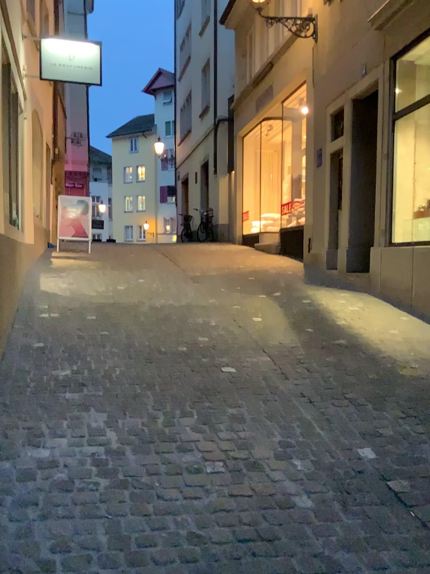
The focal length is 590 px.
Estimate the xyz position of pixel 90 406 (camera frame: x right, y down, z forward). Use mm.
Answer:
(-716, 691, 3382)

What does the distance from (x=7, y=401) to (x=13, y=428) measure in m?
0.39

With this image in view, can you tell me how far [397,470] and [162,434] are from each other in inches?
46.7

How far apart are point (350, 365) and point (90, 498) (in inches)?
99.3

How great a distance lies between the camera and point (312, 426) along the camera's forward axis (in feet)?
10.8

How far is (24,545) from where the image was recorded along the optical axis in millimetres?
2075

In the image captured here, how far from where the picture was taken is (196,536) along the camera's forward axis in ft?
7.16

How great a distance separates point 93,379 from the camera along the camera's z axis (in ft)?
12.6

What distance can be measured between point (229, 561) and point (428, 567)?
728 mm

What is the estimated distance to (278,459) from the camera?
2.86 metres

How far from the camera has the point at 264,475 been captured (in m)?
2.69

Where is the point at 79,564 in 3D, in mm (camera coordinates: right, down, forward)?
(-458, 940, 1984)

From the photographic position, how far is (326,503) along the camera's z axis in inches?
97.7

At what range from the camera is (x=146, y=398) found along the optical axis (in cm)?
355

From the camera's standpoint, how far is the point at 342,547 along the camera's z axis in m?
2.18

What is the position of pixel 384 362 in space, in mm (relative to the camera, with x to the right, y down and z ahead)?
(1292, 577, 4453)
